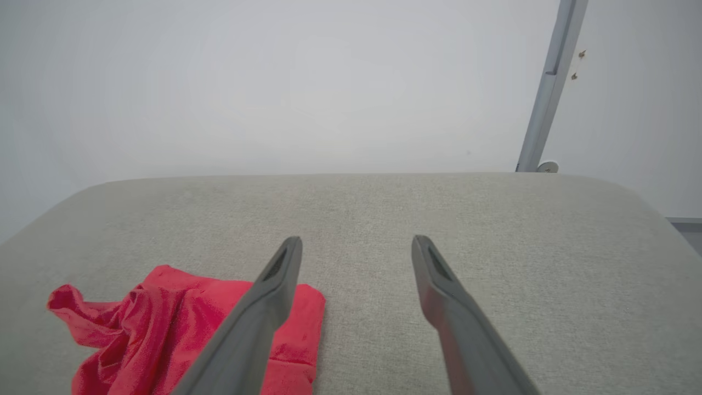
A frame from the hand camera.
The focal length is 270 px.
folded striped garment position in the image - not in view
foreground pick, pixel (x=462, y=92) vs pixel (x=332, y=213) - pixel (x=332, y=213)
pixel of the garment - (x=164, y=324)
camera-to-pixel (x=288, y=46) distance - 50 centimeters
